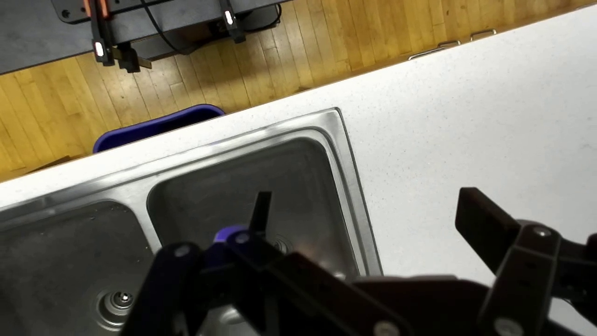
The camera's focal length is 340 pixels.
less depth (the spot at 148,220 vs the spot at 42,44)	the spot at 42,44
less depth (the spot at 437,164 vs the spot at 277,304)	the spot at 277,304
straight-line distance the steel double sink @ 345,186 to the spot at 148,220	385 mm
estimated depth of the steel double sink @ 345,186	686 mm
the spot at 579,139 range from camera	752 mm
